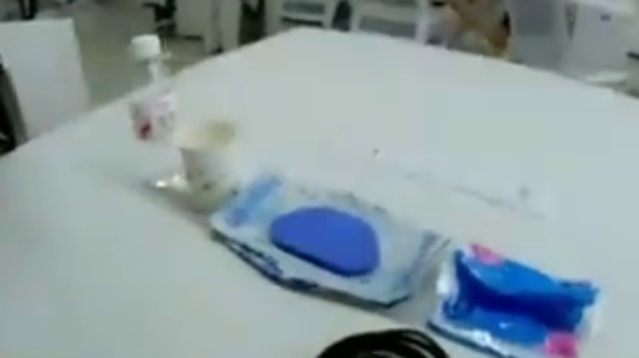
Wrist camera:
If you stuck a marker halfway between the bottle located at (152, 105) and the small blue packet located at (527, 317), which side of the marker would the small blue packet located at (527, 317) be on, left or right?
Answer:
Right
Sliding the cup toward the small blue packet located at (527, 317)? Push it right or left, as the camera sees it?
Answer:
Right
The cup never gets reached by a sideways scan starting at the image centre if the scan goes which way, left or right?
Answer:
Right
